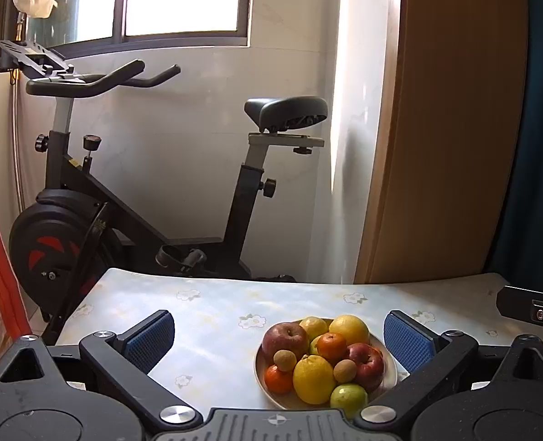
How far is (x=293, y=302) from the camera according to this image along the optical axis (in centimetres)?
59.4

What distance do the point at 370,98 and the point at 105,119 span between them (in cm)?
90.2

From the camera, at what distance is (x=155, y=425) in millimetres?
57

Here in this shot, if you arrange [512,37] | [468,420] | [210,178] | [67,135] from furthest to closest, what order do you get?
[210,178]
[67,135]
[512,37]
[468,420]

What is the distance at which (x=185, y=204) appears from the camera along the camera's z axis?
1.216 metres

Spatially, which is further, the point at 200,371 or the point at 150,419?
the point at 200,371

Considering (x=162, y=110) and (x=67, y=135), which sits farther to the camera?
(x=162, y=110)

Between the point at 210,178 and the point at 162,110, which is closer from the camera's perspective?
the point at 162,110

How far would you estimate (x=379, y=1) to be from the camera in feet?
1.890

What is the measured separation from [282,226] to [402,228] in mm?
676

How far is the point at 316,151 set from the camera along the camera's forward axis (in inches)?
46.66

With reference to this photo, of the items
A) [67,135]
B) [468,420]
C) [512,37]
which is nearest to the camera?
[468,420]

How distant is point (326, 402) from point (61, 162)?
911 mm

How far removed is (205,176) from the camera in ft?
3.893

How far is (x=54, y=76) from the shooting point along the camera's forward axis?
27.69 inches

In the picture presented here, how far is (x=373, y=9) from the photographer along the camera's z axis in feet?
2.022

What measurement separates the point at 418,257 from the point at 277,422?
2.256 feet

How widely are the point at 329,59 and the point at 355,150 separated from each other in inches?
16.93

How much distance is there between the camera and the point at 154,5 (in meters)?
1.054

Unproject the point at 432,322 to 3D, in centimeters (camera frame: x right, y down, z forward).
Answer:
(28.4, 17.9, 53.7)

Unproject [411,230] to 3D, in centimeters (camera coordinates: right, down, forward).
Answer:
(28.0, 1.8, 64.4)

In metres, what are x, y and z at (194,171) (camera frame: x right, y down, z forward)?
(-0.271, -0.173, 1.176)

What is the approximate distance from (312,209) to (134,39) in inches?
37.51
